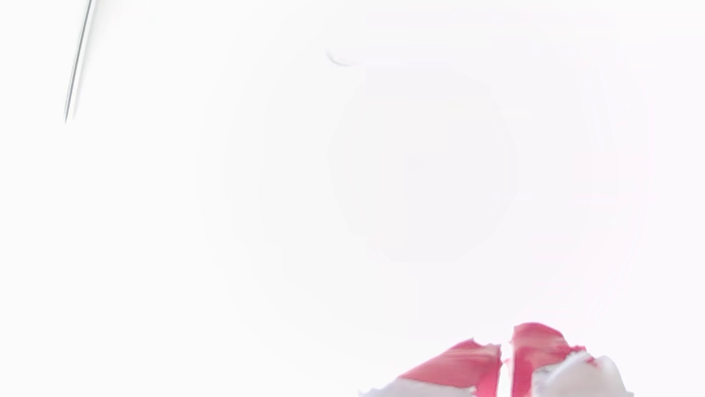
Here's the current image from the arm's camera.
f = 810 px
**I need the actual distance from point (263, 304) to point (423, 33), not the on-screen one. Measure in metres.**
~0.256 metres.

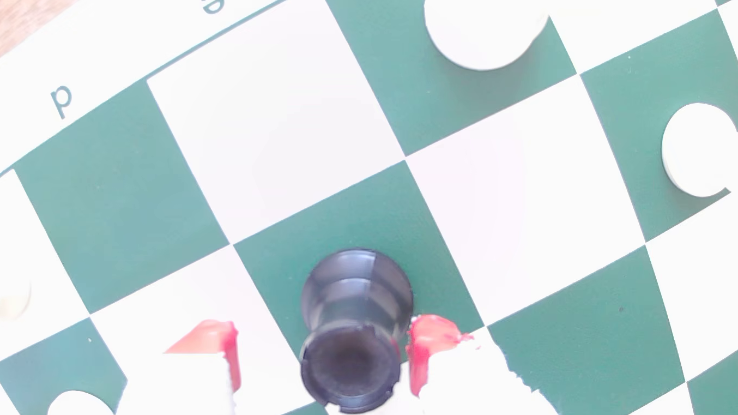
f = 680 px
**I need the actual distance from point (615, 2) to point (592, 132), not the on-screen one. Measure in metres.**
~0.027 metres.

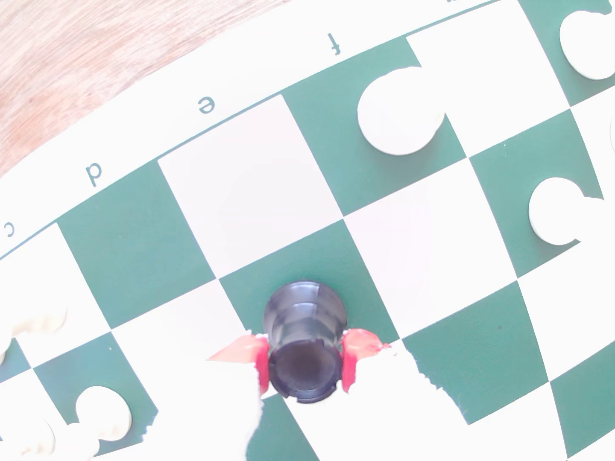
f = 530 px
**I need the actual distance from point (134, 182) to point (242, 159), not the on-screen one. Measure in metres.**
~0.031 metres.

